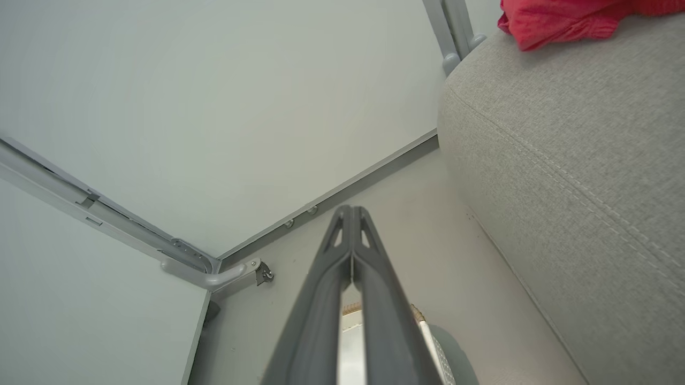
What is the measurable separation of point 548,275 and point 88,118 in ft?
3.13

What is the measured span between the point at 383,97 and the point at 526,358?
2.033 ft

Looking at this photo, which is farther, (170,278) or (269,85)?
(170,278)

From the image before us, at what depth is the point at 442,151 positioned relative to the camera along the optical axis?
0.44 m

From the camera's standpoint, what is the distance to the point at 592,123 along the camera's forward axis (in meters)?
0.19

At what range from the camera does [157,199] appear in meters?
0.81

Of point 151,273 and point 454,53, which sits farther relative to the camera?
point 151,273

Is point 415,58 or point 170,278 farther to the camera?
point 170,278

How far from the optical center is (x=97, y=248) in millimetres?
665

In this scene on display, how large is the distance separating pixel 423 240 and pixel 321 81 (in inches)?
18.11

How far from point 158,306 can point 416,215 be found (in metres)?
0.77

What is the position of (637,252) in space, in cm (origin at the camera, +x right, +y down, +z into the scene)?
(17.9, 2.4, 15.1)

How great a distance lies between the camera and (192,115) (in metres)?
0.65

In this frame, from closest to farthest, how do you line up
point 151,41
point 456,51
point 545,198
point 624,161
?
point 624,161 → point 545,198 → point 151,41 → point 456,51

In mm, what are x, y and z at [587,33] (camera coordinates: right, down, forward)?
(211, -156, 213)

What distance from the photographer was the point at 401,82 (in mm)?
643

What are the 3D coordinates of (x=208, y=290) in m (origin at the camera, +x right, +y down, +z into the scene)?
(-0.473, 0.271, 0.899)

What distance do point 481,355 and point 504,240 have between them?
25.0 cm

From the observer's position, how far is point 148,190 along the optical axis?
77.8cm

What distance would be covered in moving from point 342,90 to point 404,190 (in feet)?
1.09

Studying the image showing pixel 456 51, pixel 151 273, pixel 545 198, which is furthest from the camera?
pixel 151 273

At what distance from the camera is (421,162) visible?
81.1cm

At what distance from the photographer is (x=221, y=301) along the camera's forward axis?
38.54 inches
